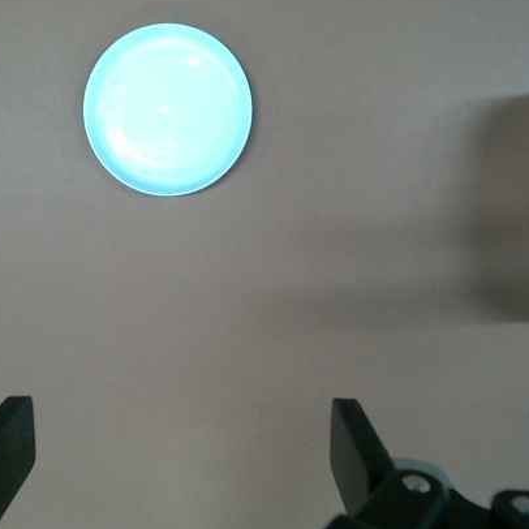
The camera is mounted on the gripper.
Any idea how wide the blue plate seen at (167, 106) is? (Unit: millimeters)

The blue plate seen at (167, 106): about 186 millimeters.

